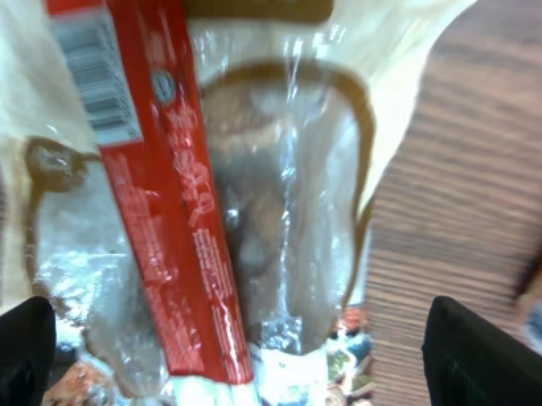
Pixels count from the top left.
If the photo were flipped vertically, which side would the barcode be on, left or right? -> Left
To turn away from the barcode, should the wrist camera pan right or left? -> Right
